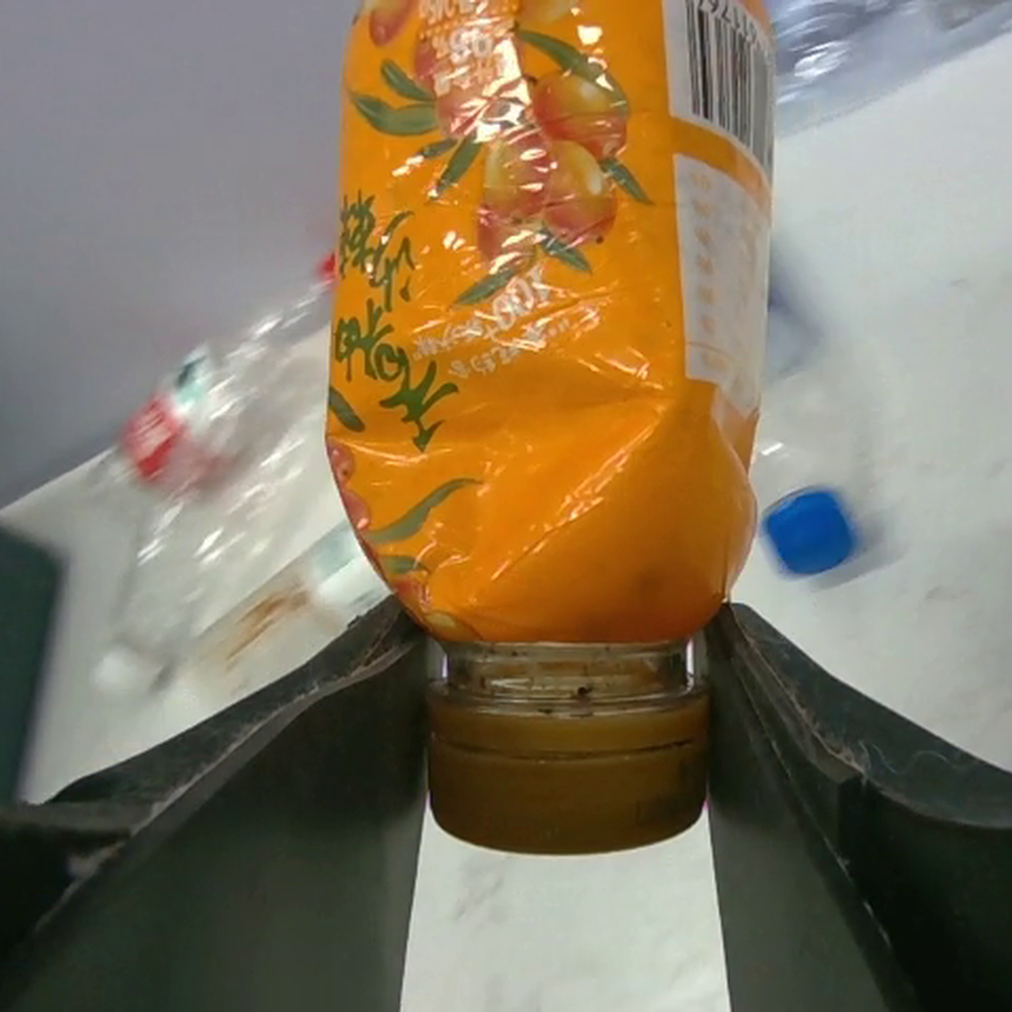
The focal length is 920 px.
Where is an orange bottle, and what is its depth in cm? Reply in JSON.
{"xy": [545, 317], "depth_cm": 10.6}
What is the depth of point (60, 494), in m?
0.683
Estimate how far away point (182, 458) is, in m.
0.534
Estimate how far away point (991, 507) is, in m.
0.315
